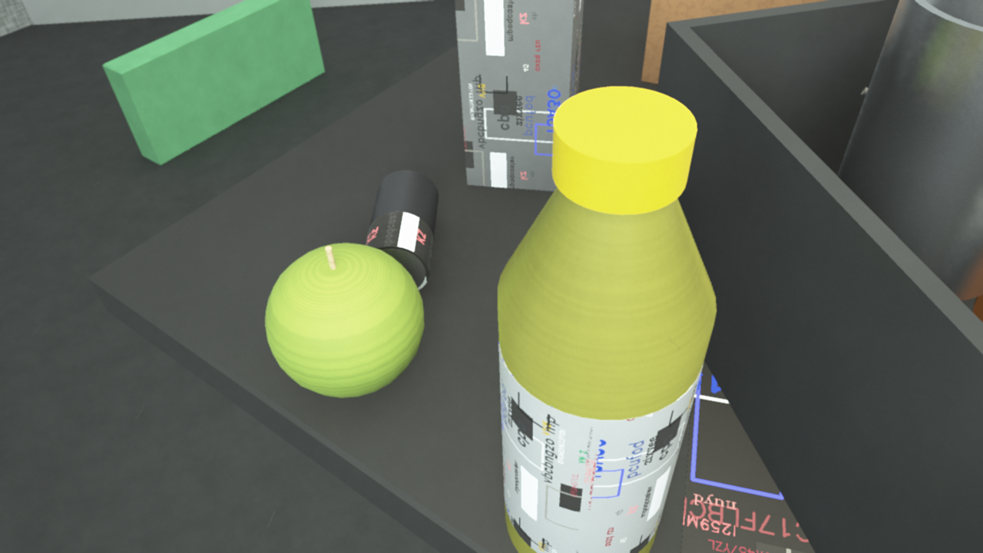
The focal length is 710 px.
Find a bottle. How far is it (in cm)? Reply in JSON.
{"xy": [602, 329], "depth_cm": 16.3}
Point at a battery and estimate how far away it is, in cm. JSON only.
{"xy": [405, 221], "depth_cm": 34.5}
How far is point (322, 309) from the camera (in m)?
0.27
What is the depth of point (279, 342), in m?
0.28
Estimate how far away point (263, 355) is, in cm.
32.9
